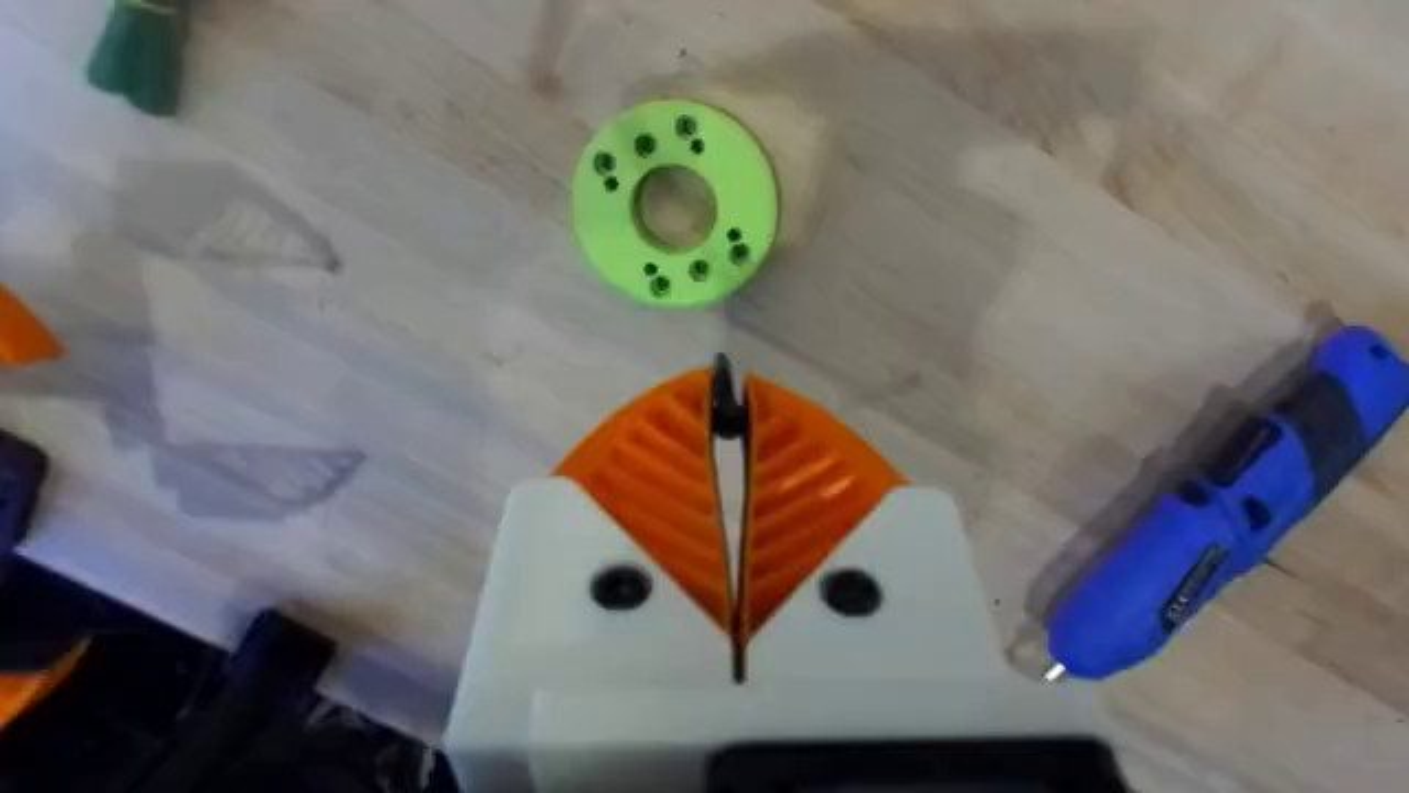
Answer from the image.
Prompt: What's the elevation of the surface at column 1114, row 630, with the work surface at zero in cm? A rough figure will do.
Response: 4 centimetres

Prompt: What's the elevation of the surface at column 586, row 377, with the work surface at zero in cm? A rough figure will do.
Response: 0 centimetres

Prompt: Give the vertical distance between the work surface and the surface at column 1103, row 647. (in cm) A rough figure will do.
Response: 4 centimetres

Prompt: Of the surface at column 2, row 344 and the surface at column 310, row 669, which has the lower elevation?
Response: The surface at column 310, row 669

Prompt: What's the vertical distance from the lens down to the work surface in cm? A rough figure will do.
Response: 37 centimetres

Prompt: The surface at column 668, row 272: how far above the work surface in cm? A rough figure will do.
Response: 2 centimetres

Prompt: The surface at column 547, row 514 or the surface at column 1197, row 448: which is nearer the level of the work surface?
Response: The surface at column 1197, row 448

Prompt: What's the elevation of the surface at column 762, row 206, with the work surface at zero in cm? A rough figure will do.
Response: 2 centimetres

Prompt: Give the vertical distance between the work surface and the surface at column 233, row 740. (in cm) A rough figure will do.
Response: 7 centimetres

